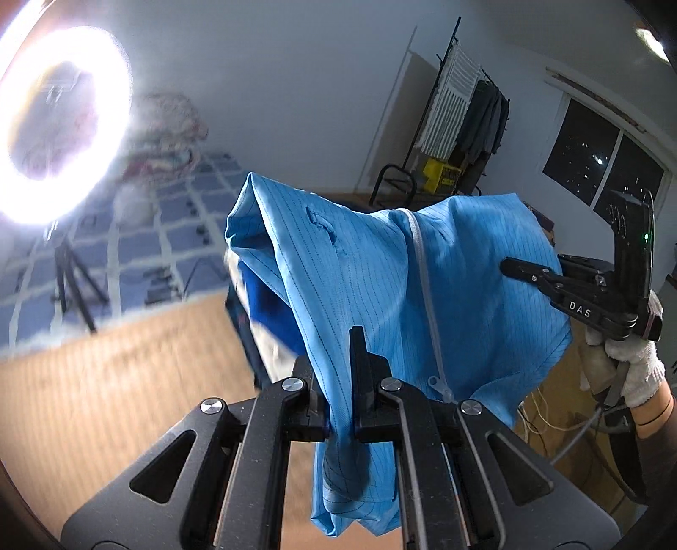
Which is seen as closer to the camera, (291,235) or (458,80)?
(291,235)

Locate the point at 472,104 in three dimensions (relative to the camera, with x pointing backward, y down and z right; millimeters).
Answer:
(-1573, -1305, 1062)

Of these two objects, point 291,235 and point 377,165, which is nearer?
point 291,235

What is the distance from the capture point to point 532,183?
7.604 feet

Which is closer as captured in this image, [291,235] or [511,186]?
[291,235]

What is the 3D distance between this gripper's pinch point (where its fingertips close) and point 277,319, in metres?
0.200

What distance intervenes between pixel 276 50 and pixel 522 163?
2.772 m

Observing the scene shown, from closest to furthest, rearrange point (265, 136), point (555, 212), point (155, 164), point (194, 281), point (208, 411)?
point (208, 411) → point (194, 281) → point (155, 164) → point (265, 136) → point (555, 212)

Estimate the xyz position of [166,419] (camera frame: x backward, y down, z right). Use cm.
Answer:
(-25.0, 20.2, -23.1)

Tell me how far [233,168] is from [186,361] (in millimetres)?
932

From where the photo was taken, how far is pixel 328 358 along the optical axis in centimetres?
8.6

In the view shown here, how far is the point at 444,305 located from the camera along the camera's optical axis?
183mm

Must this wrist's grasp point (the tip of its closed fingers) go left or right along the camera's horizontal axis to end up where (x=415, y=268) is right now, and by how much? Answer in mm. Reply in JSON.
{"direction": "right", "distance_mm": 53}

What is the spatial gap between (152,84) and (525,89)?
11.158 ft

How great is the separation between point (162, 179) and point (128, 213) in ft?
0.694

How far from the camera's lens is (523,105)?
1960 millimetres

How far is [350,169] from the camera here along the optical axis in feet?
6.224

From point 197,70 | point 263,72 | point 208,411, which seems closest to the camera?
point 208,411

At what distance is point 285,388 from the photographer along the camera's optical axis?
7.5 cm

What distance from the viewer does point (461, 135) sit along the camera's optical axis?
1756mm

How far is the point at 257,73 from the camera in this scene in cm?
101.8

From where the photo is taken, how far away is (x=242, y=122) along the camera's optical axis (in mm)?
1166

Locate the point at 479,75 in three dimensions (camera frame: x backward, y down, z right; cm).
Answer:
(-141.0, -153.2, 111.1)

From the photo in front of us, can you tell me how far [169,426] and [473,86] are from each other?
2.389 m

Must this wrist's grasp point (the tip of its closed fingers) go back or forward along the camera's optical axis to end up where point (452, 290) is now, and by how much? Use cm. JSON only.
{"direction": "forward", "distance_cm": 5.3}

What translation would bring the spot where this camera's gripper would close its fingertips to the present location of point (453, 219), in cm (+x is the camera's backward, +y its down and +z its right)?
(-5.9, -7.4, 9.0)

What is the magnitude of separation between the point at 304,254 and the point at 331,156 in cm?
179.0
